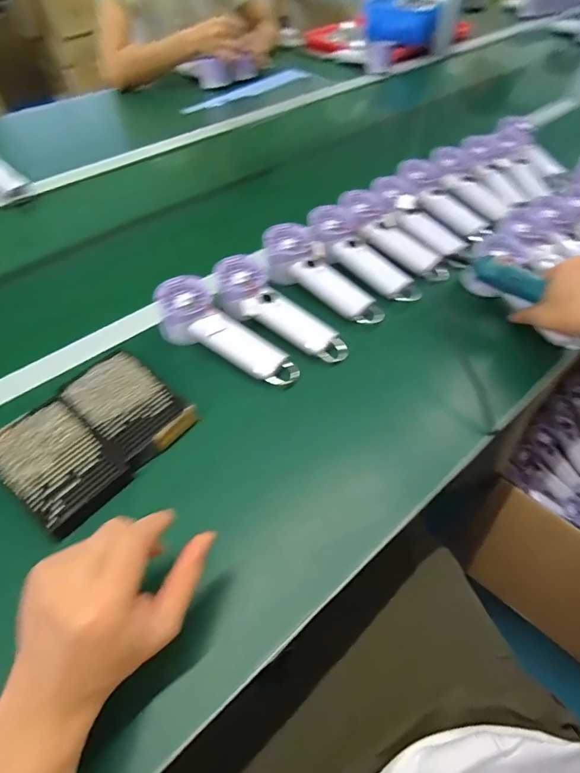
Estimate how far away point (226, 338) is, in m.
0.492
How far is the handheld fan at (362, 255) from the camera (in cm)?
61.2
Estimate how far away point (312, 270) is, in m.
0.564
